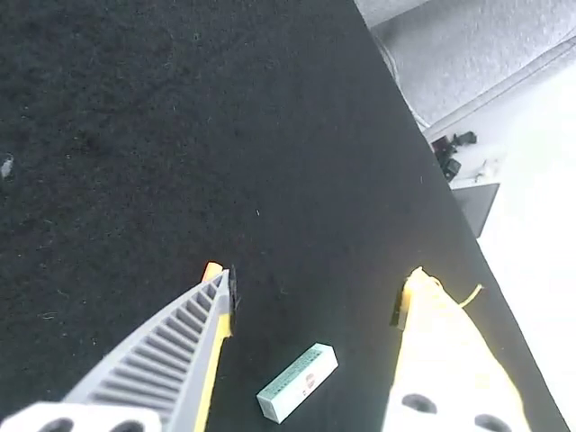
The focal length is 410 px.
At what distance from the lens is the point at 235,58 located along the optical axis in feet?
0.846

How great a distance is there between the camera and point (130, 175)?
211 millimetres

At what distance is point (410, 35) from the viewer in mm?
430

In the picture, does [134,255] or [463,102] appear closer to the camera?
[134,255]

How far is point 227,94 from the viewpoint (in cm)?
25.3

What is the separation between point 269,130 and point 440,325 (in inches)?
7.81

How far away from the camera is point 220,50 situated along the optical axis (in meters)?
0.251

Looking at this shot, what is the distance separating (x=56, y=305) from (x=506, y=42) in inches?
17.37

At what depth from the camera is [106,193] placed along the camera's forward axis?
0.667 feet

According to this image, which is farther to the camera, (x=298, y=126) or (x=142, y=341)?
(x=298, y=126)

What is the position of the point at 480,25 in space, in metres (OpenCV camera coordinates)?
(0.187, -0.185, 0.398)

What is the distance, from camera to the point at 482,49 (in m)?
0.415

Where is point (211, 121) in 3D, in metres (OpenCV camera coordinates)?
(-0.047, -0.057, 0.245)

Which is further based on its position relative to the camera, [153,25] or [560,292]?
[560,292]

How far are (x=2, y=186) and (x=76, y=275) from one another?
0.164 ft

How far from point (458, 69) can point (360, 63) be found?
0.162 metres

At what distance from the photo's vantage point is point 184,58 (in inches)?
9.26

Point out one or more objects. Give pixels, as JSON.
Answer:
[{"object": "eraser", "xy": [297, 382]}]
